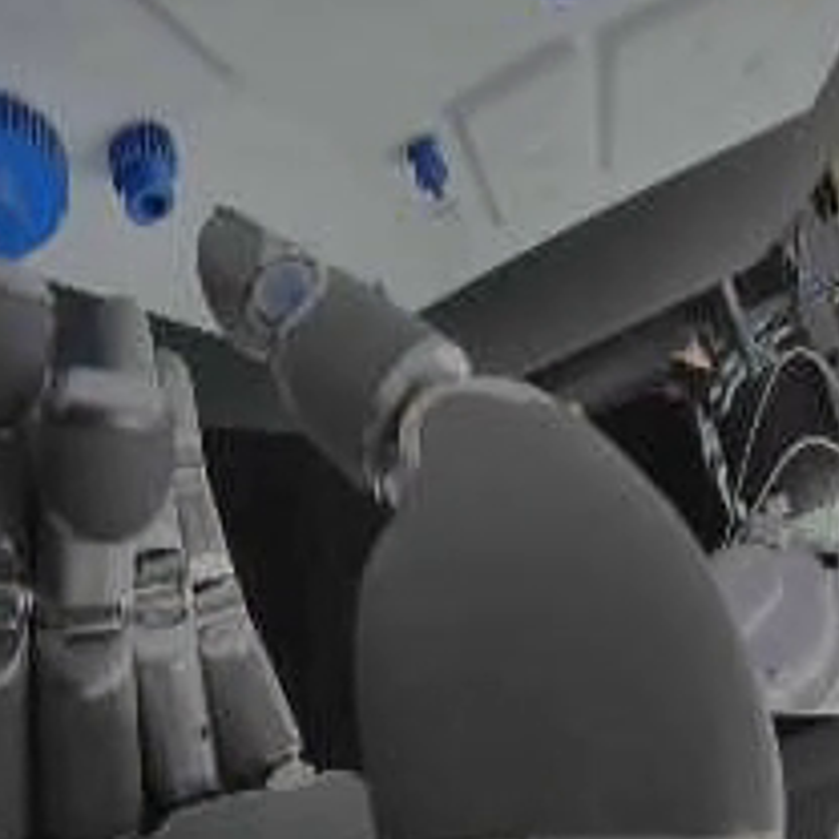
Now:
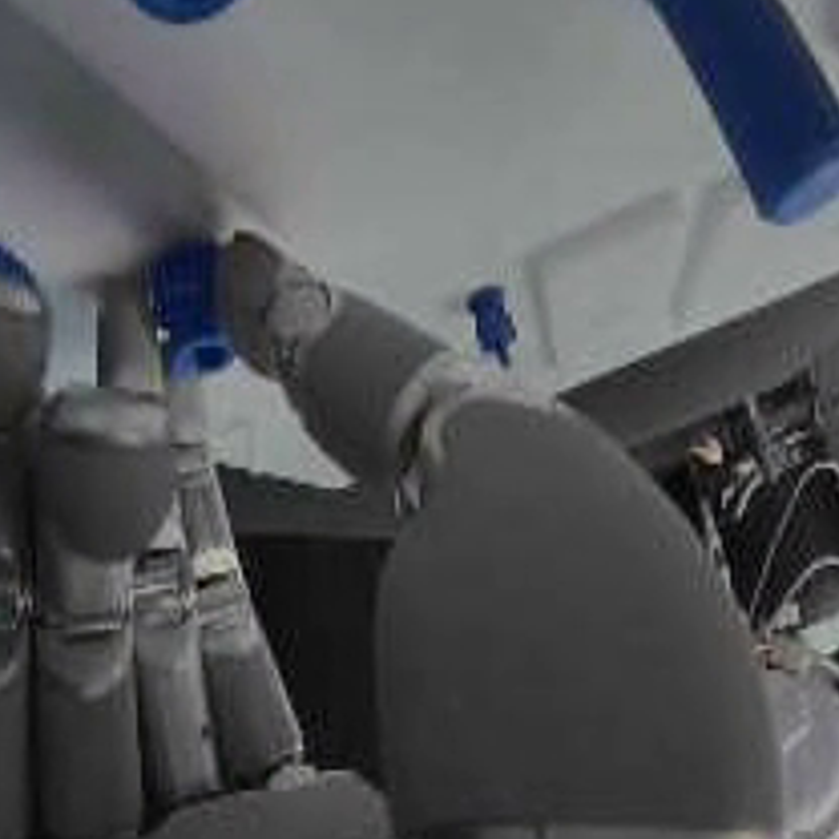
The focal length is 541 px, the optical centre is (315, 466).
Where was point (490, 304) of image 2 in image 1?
[425, 152]
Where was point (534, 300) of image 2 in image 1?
[464, 148]
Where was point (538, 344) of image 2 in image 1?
[478, 197]
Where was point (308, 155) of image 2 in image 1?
[258, 18]
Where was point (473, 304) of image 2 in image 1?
[411, 153]
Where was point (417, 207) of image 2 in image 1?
[349, 61]
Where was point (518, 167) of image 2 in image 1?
[423, 20]
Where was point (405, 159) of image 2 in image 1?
[331, 18]
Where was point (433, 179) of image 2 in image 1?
[357, 35]
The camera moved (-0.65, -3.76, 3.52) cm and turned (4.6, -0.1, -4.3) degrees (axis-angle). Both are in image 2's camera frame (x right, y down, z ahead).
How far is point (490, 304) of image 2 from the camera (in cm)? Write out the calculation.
In image 1: (425, 152)
Lens distortion: too large to triangulate
Depth ≈ 16.9 cm
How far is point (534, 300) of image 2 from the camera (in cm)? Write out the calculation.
In image 1: (464, 148)
Lens distortion: too large to triangulate
Depth ≈ 18.2 cm
